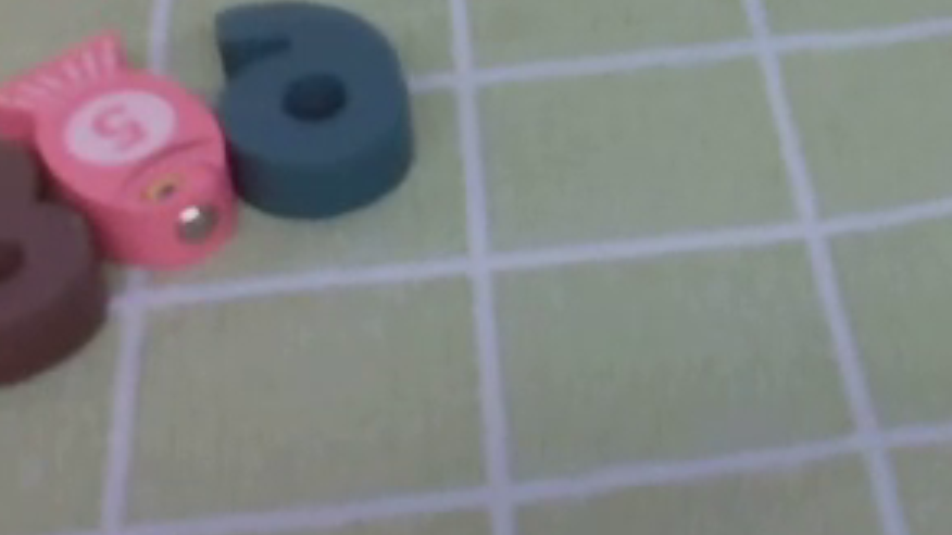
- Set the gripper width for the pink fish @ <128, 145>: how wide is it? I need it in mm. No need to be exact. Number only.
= 25
